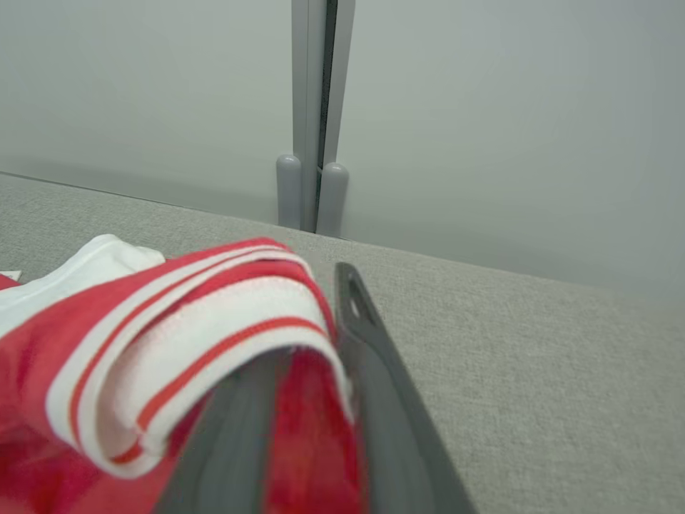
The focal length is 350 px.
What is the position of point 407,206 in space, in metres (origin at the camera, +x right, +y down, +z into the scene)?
(0.096, -0.075, 0.526)

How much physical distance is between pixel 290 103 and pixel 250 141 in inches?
3.46

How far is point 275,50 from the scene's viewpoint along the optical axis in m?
0.387

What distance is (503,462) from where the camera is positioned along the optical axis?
0.591ft

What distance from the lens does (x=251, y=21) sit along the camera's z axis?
36.6 centimetres

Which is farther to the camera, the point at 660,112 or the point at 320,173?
the point at 320,173

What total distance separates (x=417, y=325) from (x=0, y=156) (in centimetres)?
81.4

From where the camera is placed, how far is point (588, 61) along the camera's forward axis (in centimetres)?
34.6

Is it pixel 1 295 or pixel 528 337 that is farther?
pixel 528 337

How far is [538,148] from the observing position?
1.388 feet

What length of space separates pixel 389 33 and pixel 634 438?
0.385 m

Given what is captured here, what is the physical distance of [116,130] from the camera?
0.502 metres

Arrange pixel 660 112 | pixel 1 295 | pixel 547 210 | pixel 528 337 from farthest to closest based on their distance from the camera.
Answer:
pixel 547 210
pixel 660 112
pixel 528 337
pixel 1 295

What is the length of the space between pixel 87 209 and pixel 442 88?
0.370 metres

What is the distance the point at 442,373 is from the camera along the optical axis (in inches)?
8.17

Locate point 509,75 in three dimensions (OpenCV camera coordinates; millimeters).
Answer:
(173, -189, 368)

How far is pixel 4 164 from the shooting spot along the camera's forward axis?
1.966 ft

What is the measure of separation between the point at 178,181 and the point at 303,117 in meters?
0.256

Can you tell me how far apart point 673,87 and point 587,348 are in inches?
11.95

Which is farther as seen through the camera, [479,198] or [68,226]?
[479,198]

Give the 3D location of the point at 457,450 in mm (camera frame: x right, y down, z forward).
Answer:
(58, 98, 180)

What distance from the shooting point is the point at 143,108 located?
0.468 metres

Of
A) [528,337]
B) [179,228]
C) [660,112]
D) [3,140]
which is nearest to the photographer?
[528,337]
